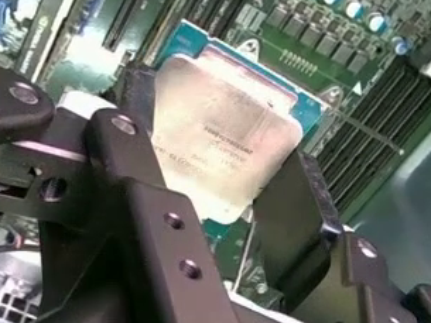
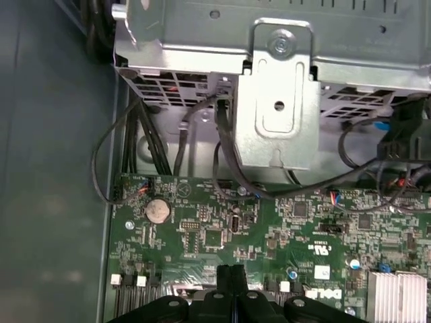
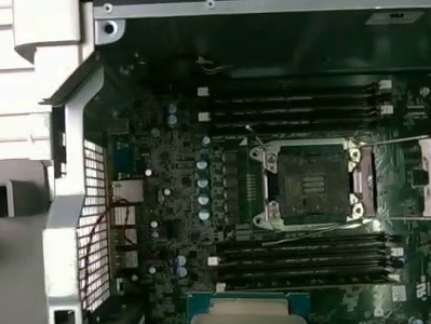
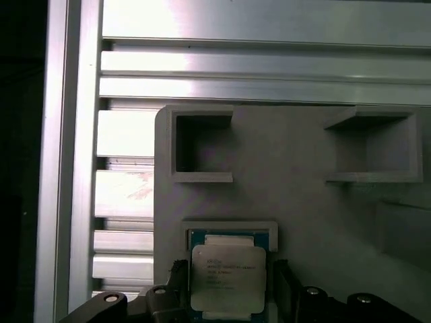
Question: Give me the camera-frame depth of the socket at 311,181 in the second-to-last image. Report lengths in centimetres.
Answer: Approx. 35 cm.

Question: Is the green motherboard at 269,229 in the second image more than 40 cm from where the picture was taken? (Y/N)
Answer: N.

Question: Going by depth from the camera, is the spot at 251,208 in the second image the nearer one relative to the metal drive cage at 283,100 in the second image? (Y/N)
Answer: N.

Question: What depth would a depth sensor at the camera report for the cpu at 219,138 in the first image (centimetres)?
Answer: Approx. 15 cm.

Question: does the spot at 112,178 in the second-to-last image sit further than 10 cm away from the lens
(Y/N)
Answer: Y.

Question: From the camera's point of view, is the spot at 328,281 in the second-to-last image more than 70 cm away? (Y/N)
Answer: N.

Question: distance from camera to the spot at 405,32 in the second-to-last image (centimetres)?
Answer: Approx. 27 cm.

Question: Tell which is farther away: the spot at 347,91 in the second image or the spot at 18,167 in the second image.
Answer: The spot at 347,91 in the second image.

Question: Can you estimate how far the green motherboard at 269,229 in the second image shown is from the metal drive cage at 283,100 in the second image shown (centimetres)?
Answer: Approx. 12 cm.

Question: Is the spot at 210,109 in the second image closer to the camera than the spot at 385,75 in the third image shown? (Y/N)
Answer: Y.

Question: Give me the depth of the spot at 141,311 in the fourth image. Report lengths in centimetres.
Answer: Approx. 10 cm.

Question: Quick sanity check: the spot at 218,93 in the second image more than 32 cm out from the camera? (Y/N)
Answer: N.

